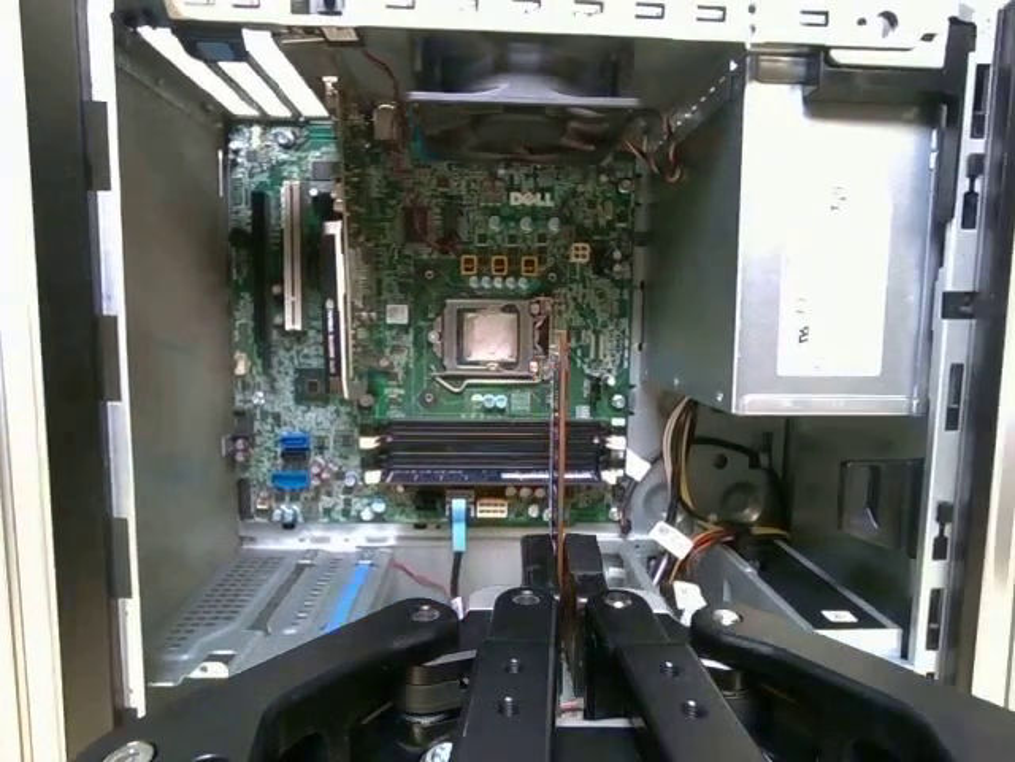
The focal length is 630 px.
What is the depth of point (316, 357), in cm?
38.6
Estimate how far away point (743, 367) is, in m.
0.252
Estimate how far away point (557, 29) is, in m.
0.221
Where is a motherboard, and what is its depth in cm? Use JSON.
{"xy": [406, 284], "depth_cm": 38.4}
